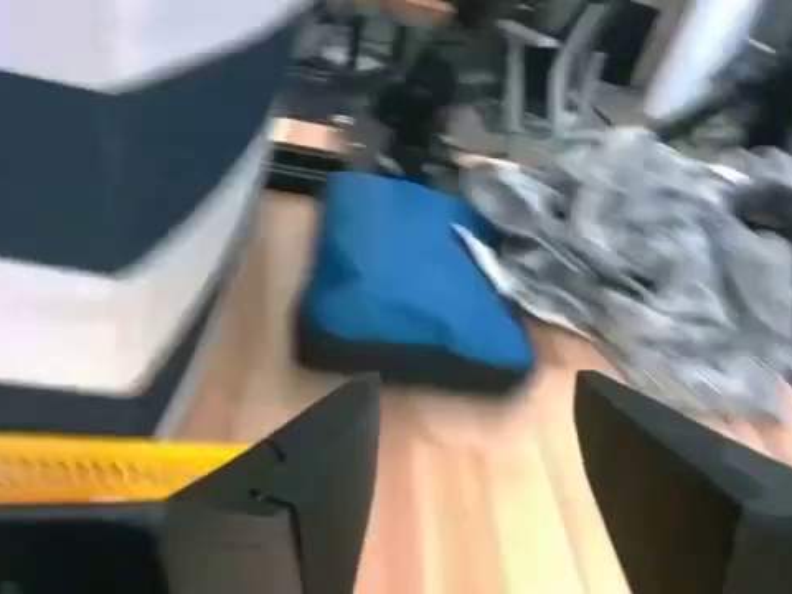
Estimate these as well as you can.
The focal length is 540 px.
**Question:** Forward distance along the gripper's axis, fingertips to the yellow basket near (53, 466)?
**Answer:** 9.9 centimetres

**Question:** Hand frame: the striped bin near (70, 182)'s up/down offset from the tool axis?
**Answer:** 3.6 centimetres up

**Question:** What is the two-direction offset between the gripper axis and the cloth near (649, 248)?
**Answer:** 17.4 centimetres right, 5.9 centimetres down

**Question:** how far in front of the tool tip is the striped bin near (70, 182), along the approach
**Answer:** 5.8 centimetres

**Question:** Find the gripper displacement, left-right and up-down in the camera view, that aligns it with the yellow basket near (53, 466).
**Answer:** 18.1 centimetres left, 9.3 centimetres down

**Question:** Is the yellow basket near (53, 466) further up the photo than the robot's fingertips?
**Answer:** no

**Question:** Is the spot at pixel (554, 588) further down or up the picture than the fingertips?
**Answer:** down

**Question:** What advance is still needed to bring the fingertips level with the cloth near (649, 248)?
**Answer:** 35.8 centimetres

